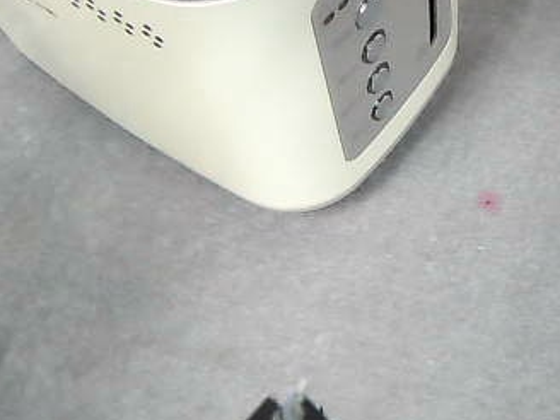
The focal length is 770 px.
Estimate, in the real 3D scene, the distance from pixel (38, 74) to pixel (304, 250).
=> 0.206 m
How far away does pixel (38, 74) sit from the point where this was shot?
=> 0.477 m
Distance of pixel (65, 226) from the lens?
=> 0.429 m
